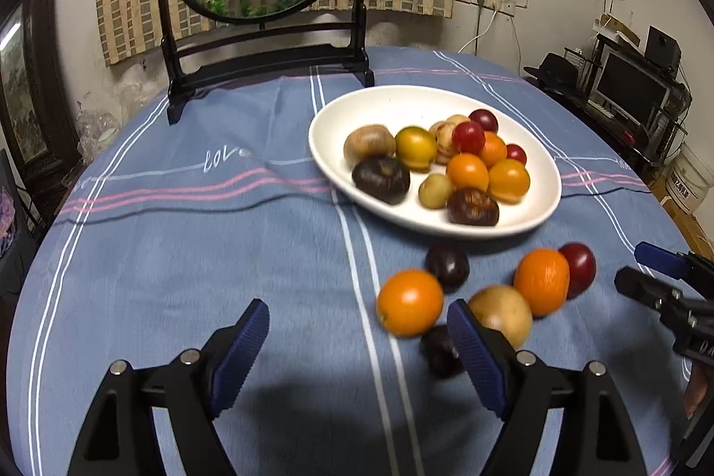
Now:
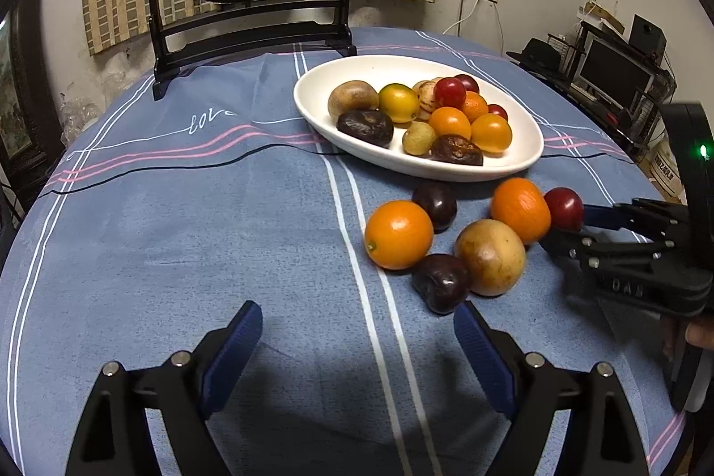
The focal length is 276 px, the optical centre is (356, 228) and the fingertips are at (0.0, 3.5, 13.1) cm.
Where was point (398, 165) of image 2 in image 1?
[414, 226]
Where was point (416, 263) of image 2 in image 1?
[425, 332]
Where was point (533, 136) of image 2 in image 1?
[551, 181]
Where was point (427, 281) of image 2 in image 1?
[435, 352]
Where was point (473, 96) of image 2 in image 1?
[492, 138]
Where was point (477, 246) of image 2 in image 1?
[485, 316]
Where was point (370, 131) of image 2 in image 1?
[386, 184]
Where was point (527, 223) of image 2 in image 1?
[541, 297]
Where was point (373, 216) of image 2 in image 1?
[385, 287]
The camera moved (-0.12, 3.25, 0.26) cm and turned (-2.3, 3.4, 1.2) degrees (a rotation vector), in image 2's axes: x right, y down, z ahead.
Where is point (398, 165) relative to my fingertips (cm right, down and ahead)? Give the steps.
Same point in image 1: (414, 226)
Lens distortion: small
Without the rotation = (414, 226) rotated by (2.3, -3.4, -1.2) degrees = (397, 214)
Shift in y = 214 − 165 = 49 px
Pixels from centre = 214 − 228 = -14 px
Depth = (focal length × move down − pixels from centre × move ahead) / shift = (276 × 3.25 − (-14) × 0.26) / 49 = (897 − (-3.64)) / 49 = 900.64 / 49 = 18.4 cm
Right of the camera = (x − centre x) × depth / focal length = (398 − 356) × 18.4 / 276 = 2.8 cm
Down from the camera = (y − centre y) × depth / focal length = (165 − 228) × 18.4 / 276 = -4.2 cm
From the fingertips = (right, down, depth) − fingertips = (2.8, -4.2, 18.4) − (0.0, 3.5, 13.1) = (2.8, -7.7, 5.3) cm
Between the fingers? no
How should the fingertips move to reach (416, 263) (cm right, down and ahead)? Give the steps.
Same point in image 1: (425, 332)
Lens distortion: too large to triangulate
Estimated depth ≈ 14.2 cm
Right of the camera ≈ 3.2 cm
Down from the camera ≈ 1.9 cm
From the fingertips = (right, down, depth) − fingertips = (3.2, 1.9, 14.2) − (0.0, 3.5, 13.1) = (3.2, -1.6, 1.1) cm
Between the fingers? maybe
